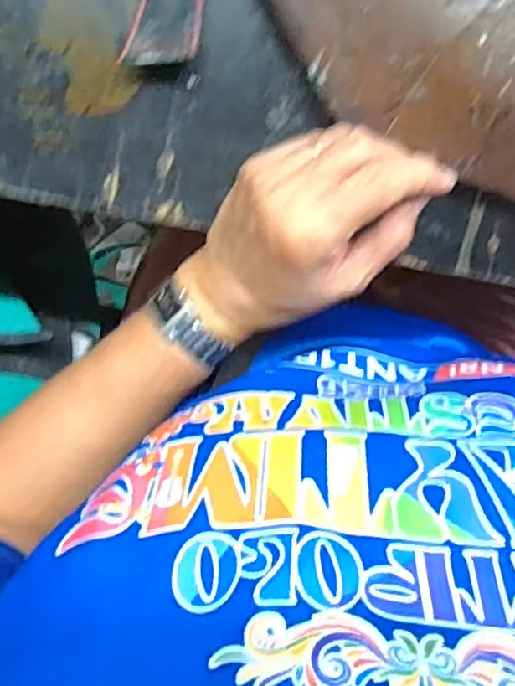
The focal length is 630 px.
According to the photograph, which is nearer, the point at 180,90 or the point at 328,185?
the point at 328,185

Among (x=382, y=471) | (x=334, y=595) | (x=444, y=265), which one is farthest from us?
(x=444, y=265)

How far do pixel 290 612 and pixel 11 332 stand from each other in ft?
1.285

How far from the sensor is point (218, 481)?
0.800 ft

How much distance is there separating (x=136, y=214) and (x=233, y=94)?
0.272 feet

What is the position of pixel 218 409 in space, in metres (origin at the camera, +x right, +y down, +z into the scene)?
(-0.017, 0.027, 0.284)

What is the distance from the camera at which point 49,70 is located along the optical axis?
0.997ft

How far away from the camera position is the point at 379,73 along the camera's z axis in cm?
30.0

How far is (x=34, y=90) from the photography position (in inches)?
12.05

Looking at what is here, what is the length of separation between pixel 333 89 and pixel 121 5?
0.377 ft

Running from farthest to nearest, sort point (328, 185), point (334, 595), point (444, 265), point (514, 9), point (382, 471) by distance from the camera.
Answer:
point (444, 265) > point (514, 9) > point (328, 185) > point (382, 471) > point (334, 595)

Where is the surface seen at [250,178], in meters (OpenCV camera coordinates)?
(-0.003, -0.079, 0.291)

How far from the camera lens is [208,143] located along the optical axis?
324mm

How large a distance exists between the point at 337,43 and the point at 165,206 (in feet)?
0.405

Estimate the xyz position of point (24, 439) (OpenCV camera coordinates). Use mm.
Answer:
(-122, 48, 339)

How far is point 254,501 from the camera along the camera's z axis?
23.4 centimetres

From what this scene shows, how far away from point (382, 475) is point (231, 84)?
0.207 m

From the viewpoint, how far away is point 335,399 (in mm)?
287

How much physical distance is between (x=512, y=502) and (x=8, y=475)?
24.0cm

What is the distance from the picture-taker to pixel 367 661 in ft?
0.616

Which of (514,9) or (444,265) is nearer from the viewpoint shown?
(514,9)

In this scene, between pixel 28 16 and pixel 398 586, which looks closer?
pixel 398 586

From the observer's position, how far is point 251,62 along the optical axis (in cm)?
31.3
